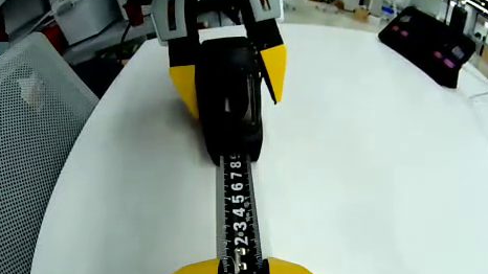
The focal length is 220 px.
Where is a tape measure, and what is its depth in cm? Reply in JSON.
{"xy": [239, 247], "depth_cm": 12.2}
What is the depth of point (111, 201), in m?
0.161
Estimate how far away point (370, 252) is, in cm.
11.8
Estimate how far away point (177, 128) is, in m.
0.221
